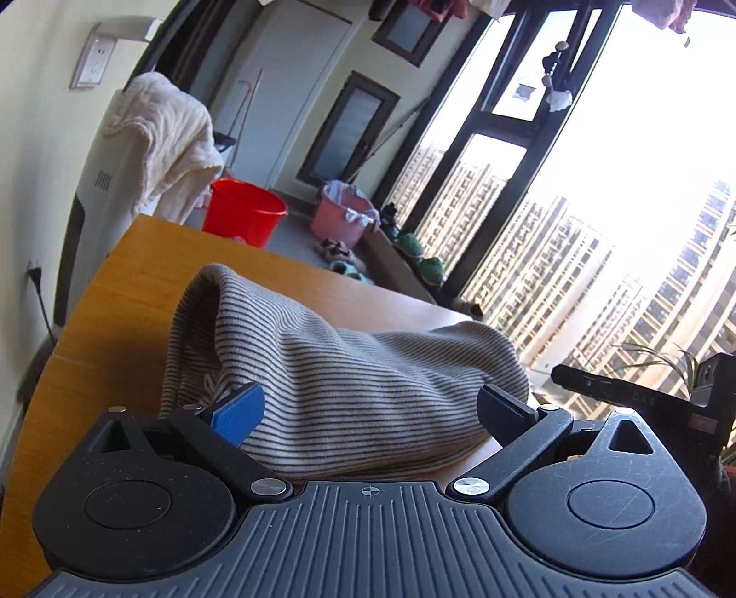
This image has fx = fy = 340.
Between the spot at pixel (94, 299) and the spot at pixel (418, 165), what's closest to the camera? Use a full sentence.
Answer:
Between the spot at pixel (94, 299) and the spot at pixel (418, 165), the lens is nearest to the spot at pixel (94, 299).
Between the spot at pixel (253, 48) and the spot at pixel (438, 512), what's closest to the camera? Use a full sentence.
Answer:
Between the spot at pixel (253, 48) and the spot at pixel (438, 512), the lens is nearest to the spot at pixel (438, 512).
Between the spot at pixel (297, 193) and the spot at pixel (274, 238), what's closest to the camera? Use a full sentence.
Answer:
Between the spot at pixel (297, 193) and the spot at pixel (274, 238), the lens is nearest to the spot at pixel (274, 238).
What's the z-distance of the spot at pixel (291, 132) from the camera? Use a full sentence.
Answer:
The spot at pixel (291, 132) sits 2.28 m from the camera.
